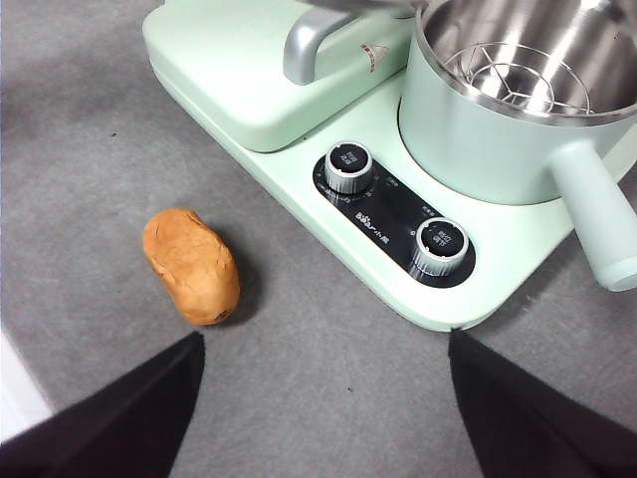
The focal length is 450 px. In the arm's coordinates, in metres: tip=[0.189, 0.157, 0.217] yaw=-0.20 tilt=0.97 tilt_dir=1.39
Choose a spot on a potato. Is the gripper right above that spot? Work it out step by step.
Potato: at (189, 256)
Where the gripper would land: (334, 459)
Error right in the picture: about -0.097 m
Error up in the picture: about 0.117 m
Picture right, in the arm's axes = (cos(yaw), sin(yaw)) = (cos(-0.20), sin(-0.20)) = (0.980, -0.199)
Picture up, in the arm's axes = (-sin(yaw), cos(yaw)) = (0.199, 0.980)
Move = error right * picture right + error up * picture up = -0.097 * (0.980, -0.199) + 0.117 * (0.199, 0.980) = (-0.072, 0.134) m
Target = tip + move = (0.189, 0.157) + (-0.072, 0.134) = (0.117, 0.291) m
Length of the move = sqrt((-0.072)^2 + 0.134^2) = 0.152 m
Lined up (within 0.02 m)? 0.152 >= 0.02, so no
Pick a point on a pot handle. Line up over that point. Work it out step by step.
Pot handle: at (604, 219)
Where the gripper would land: (334, 459)
Error right in the picture: about 0.144 m
Error up in the picture: about 0.098 m
Picture right, in the arm's axes = (cos(yaw), sin(yaw)) = (cos(-0.20), sin(-0.20)) = (0.980, -0.199)
Picture up, in the arm's axes = (-sin(yaw), cos(yaw)) = (0.199, 0.980)
Move = error right * picture right + error up * picture up = 0.144 * (0.980, -0.199) + 0.098 * (0.199, 0.980) = (0.161, 0.067) m
Target = tip + move = (0.189, 0.157) + (0.161, 0.067) = (0.350, 0.224) m
Length of the move = sqrt(0.161^2 + 0.067^2) = 0.174 m
Lined up before moving (within 0.02 m)? 0.174 >= 0.02, so no
